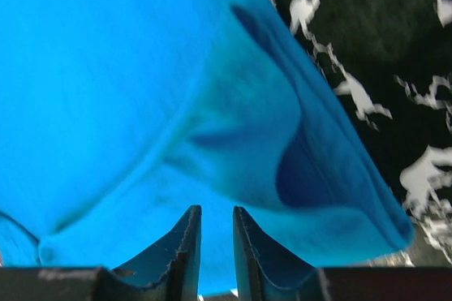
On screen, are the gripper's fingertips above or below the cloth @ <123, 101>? Below.
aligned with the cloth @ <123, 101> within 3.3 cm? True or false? False.
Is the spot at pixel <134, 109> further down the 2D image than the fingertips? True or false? False.
